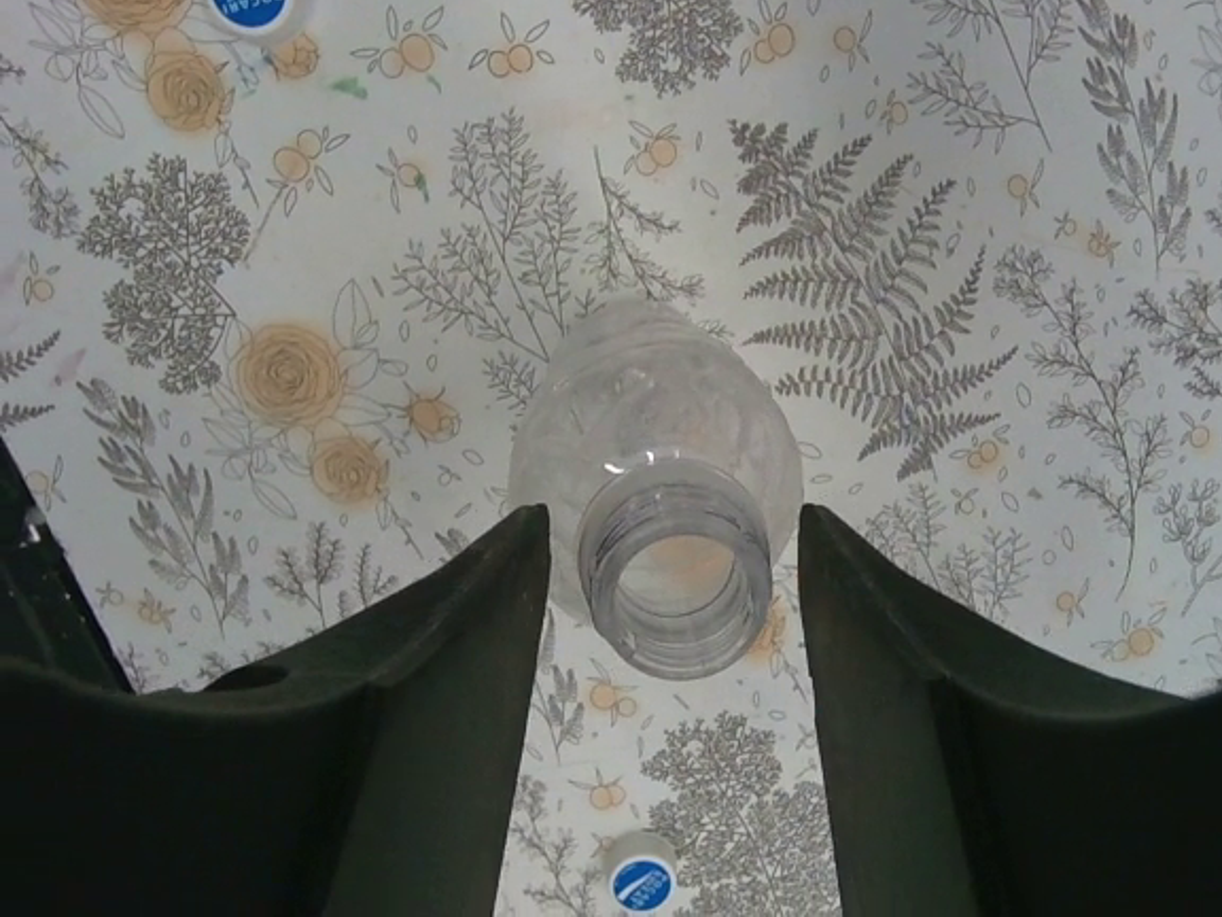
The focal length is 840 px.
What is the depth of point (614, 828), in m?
0.360
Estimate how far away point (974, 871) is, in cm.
6.4
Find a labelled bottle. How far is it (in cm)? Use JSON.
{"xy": [652, 444], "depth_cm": 14.2}
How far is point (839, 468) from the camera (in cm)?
33.9
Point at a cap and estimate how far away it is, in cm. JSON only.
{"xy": [643, 862], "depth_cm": 35.2}
